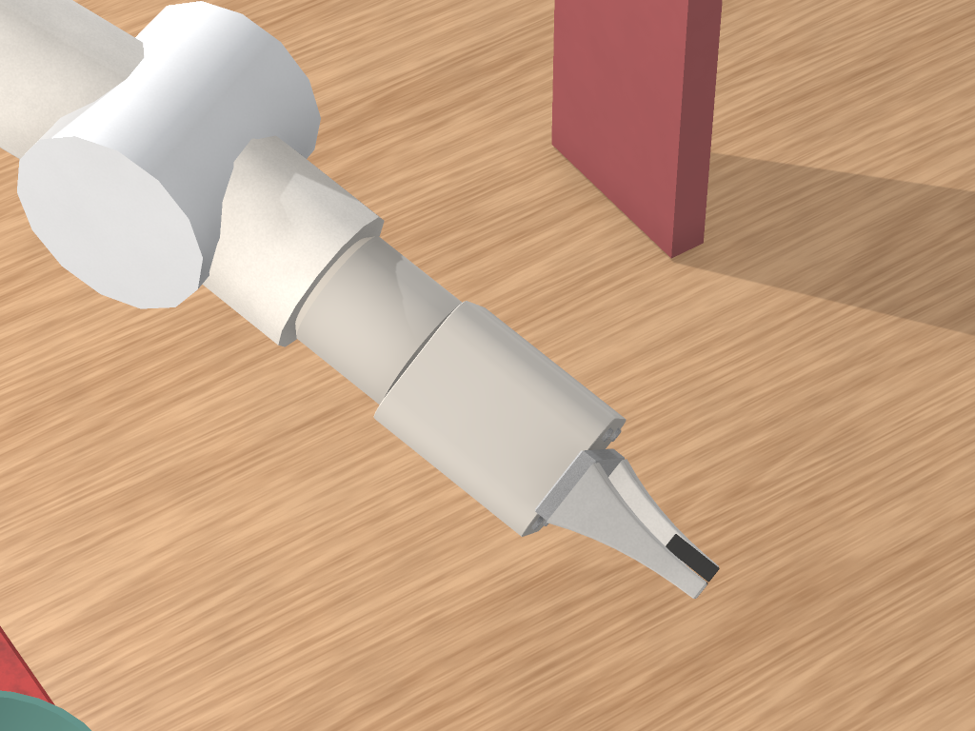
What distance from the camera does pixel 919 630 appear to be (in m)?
2.077

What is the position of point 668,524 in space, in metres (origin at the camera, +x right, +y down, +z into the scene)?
(0.062, 0.055, 0.910)

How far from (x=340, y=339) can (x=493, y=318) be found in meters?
0.052

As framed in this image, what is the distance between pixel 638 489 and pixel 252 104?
7.38 inches

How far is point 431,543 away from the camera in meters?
2.139

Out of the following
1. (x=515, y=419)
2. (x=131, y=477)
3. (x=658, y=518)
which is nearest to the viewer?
(x=515, y=419)

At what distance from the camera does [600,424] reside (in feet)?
2.740

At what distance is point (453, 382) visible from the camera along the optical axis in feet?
2.752

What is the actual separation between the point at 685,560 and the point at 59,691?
1.211 meters

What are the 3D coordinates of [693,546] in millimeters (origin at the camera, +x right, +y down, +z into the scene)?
(71, 62, 909)

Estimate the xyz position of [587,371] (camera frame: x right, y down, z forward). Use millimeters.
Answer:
(87, 5, 2274)

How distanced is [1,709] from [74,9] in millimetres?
286

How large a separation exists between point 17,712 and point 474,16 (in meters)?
1.687

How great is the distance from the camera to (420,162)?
2.463 m

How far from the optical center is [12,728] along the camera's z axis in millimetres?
1006

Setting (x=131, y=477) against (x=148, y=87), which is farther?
(x=131, y=477)

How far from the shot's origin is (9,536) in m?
2.146

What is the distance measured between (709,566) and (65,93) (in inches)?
10.62

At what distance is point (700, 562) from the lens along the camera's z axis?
2.976ft

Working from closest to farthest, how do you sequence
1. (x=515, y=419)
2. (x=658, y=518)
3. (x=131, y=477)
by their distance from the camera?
(x=515, y=419)
(x=658, y=518)
(x=131, y=477)

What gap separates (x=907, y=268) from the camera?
2362 mm

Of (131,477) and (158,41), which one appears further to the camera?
(131,477)

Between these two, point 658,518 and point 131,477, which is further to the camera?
point 131,477
